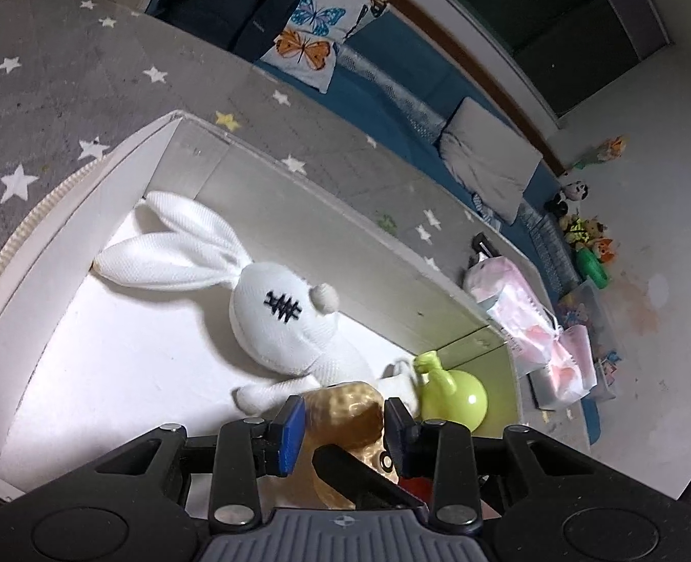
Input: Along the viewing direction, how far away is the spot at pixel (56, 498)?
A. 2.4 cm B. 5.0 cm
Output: B
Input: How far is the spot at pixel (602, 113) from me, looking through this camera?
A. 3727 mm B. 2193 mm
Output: B
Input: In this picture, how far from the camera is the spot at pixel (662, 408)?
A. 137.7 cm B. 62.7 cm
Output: A
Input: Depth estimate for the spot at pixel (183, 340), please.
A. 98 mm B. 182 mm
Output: B
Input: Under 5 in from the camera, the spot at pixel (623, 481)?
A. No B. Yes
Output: B
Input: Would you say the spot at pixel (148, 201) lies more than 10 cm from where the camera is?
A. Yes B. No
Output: A
